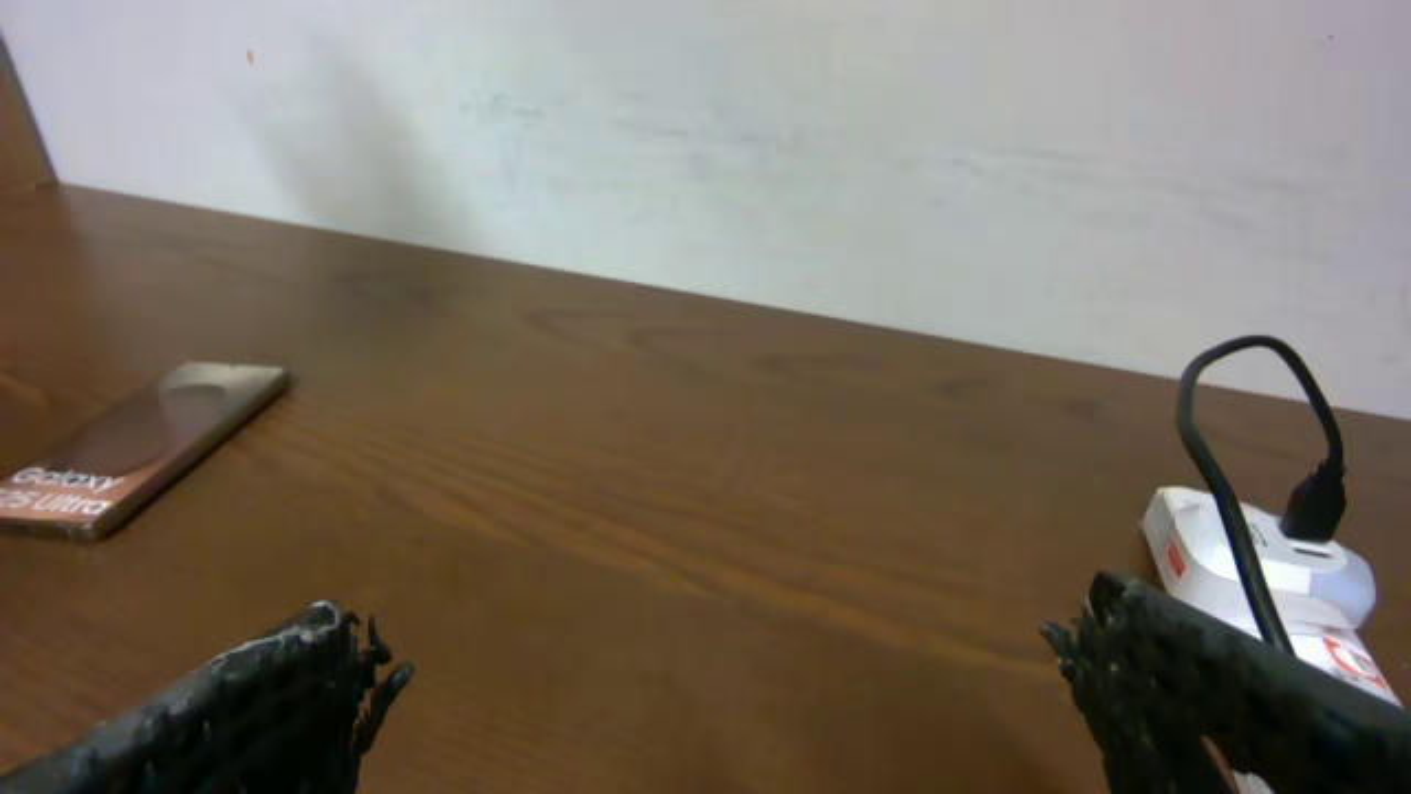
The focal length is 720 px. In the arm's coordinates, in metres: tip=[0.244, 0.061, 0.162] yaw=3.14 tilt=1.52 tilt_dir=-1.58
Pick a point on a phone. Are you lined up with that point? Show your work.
Phone: pixel (71, 497)
Where the gripper would land if it went straight down: below the image
Error right in the image ≈ -0.303 m
Error up in the image ≈ 0.217 m
Image right, in the arm's axes = (cos(yaw), sin(yaw)) = (cos(3.14), sin(3.14)) = (-1.000, 0.002)
Image up, in the arm's axes = (-sin(yaw), cos(yaw)) = (-0.002, -1.000)
Move = error right × image right + error up × image up = -0.303 × (-1.000, 0.002) + 0.217 × (-0.002, -1.000) = (0.303, -0.218) m
Target = tip + move = (0.244, 0.061) + (0.303, -0.218) = (0.547, -0.157) m
Length of the move = √(0.303² + (-0.218)²) = 0.373 m
Lined up (within 0.02 m)? 0.373 ≥ 0.02, so no
